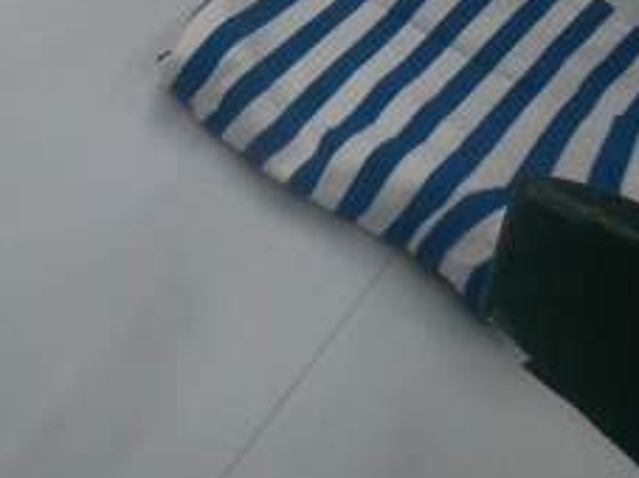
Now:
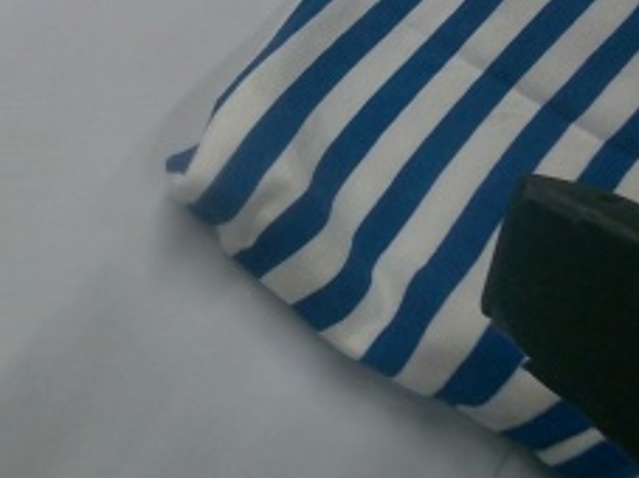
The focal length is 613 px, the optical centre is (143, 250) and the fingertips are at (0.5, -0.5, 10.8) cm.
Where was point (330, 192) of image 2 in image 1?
[272, 77]
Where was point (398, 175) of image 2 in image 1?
[322, 74]
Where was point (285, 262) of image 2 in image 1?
[238, 117]
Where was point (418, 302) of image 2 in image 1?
[328, 146]
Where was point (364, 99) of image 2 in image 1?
[300, 25]
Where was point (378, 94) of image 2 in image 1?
[311, 22]
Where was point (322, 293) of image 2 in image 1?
[263, 135]
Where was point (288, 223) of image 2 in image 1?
[241, 88]
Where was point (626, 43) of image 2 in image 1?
out of view
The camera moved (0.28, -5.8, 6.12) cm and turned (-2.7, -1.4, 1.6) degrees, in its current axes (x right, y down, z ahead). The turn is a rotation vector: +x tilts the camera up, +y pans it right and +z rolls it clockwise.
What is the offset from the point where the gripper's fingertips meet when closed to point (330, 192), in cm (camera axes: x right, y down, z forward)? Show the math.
Match in image 1: (272, 77)
Lens distortion: small
With the camera's turn undone = (272, 77) rotated by (2.7, 1.4, -1.6) degrees = (284, 40)
Parallax in y = 40 - 192 = -152 px
Pixels from centre = 40 - 250 = -210 px
Depth = (focal length * move down - pixels from centre * move ahead) / parallax = (613 * (-5.8) - (-210) * 6.12) / (-152) = (-3555.4 - (-1285.2)) / (-152) = -2270.2 / (-152) = 14.9 cm
Right of the camera = (x - centre x) * depth / focal length = (330 - 143) * 14.9 / 613 = 4.5 cm
Down from the camera = (y - centre y) * depth / focal length = (192 - 250) * 14.9 / 613 = -1.4 cm
From the fingertips = (right, down, depth) - fingertips = (4.5, -1.4, 14.9) - (0.5, -0.5, 10.8) = (4.0, -0.9, 4.1) cm
Between the fingers? no
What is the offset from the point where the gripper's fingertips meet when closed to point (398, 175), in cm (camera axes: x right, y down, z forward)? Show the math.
Match in image 1: (322, 74)
Lens distortion: small
With the camera's turn undone = (322, 74) rotated by (2.7, 1.4, -1.6) degrees = (336, 36)
Parallax in y = 36 - 175 = -139 px
Pixels from centre = 36 - 250 = -214 px
Depth = (focal length * move down - pixels from centre * move ahead) / parallax = (613 * (-5.8) - (-214) * 6.12) / (-139) = (-3555.4 - (-1309.68)) / (-139) = -2245.72 / (-139) = 16.2 cm
Right of the camera = (x - centre x) * depth / focal length = (398 - 143) * 16.2 / 613 = 6.7 cm
Down from the camera = (y - centre y) * depth / focal length = (175 - 250) * 16.2 / 613 = -2.0 cm
From the fingertips = (right, down, depth) - fingertips = (6.7, -2.0, 16.2) - (0.5, -0.5, 10.8) = (6.2, -1.5, 5.4) cm
Between the fingers? no
